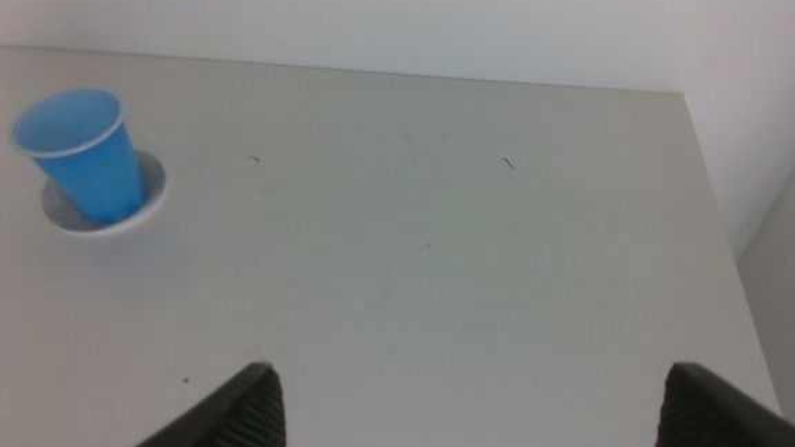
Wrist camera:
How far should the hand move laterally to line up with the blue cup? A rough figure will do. 257 mm left.
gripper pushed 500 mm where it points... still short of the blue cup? no
